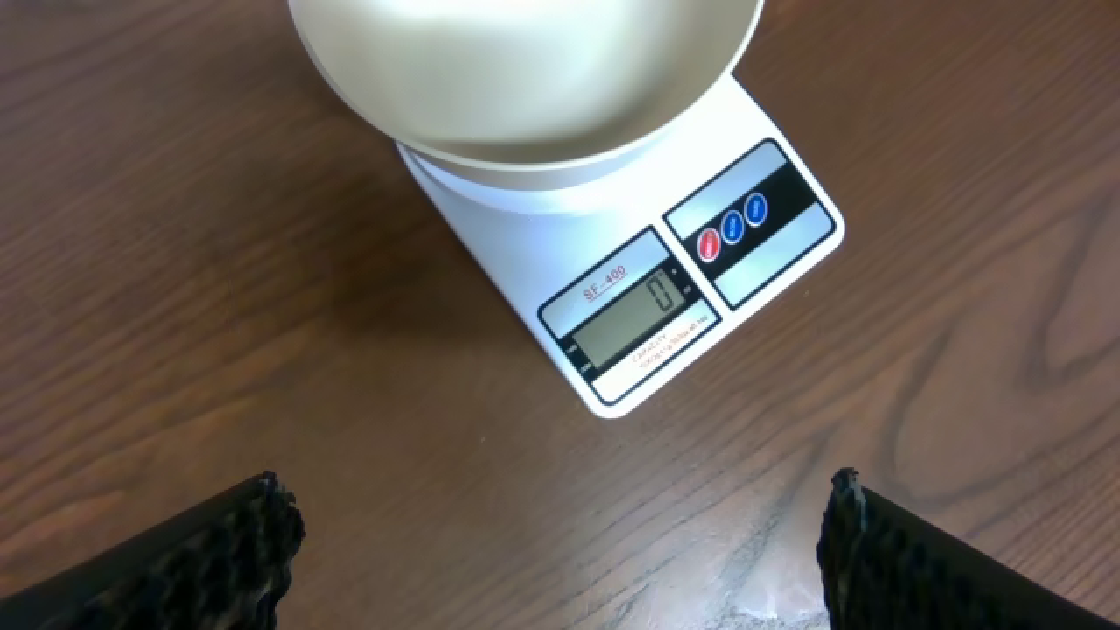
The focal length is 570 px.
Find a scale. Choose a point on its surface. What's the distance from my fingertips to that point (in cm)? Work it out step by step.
Where the fingertips would meet: pixel (558, 517), depth ≈ 9.5 cm
Scale: pixel (636, 259), depth ≈ 26.1 cm
Forward = object depth - fingertip depth = 26.1 - 9.5 = 16.6 cm
Right of the fingertips ≈ 3.4 cm
Down from the fingertips ≈ -5.9 cm
Distance = sqrt(forward^2 + right^2 + down^2) = sqrt(16.6^2 + 3.4^2 + (-5.9)^2) = 17.9 cm
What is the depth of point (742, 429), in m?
0.268
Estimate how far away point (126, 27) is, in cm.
29.9
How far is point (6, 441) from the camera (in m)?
0.264
